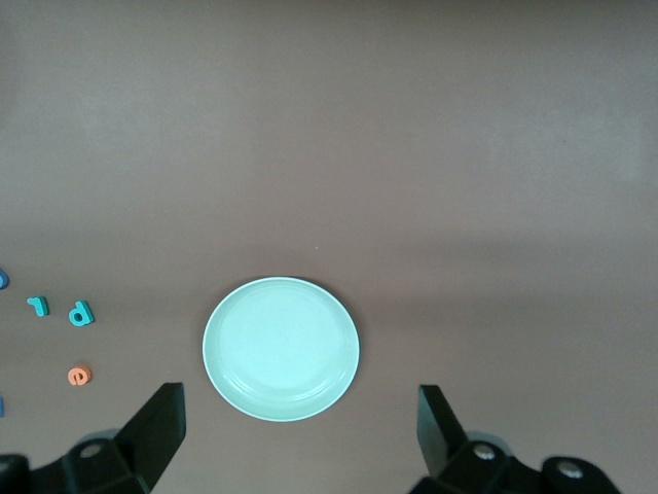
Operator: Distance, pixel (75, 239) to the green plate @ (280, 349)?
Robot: 294 mm
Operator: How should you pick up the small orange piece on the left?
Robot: Pinch it gently by its sides
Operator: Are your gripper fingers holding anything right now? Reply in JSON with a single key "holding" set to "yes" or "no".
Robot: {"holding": "no"}
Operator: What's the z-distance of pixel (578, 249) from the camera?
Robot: 509 mm
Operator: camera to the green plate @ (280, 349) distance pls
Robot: 526 mm
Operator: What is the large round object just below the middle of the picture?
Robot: A mint-green plate
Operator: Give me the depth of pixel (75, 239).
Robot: 496 mm
